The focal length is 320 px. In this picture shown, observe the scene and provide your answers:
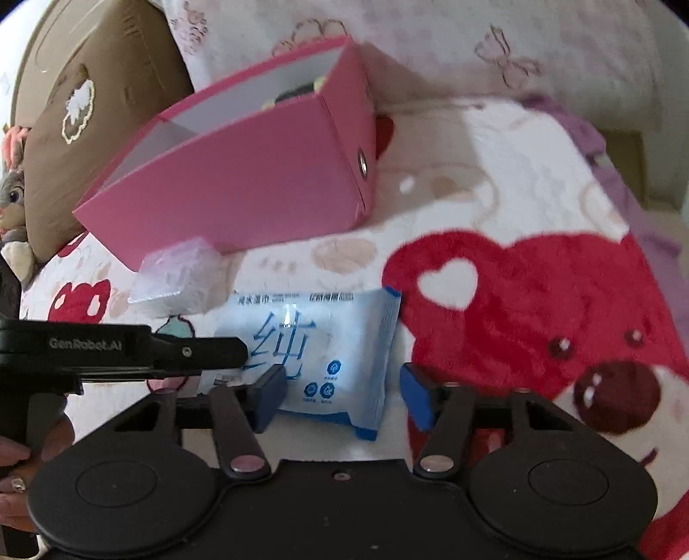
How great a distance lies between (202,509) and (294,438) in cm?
12.2

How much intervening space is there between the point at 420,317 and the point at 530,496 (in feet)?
0.443

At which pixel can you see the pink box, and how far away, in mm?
[241,185], 205 mm

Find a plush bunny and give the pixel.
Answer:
[10,202]

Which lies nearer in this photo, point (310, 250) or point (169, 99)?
point (310, 250)

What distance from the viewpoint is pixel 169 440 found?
61 mm

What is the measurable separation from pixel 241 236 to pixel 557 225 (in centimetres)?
23.7

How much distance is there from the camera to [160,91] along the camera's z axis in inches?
13.03

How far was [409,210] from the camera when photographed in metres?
0.225

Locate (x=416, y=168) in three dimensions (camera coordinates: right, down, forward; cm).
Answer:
(6.2, -11.0, 24.9)

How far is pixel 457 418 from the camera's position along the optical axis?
0.074 meters

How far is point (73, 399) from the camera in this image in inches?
9.40

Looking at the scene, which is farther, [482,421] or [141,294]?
[141,294]

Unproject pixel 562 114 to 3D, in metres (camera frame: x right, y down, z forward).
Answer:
(0.211, -0.177, 0.214)

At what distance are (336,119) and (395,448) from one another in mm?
182

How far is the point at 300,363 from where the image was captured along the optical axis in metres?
0.163

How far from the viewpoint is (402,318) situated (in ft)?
0.584

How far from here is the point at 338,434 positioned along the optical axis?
15.2 centimetres

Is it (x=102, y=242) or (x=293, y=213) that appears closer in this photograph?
(x=293, y=213)
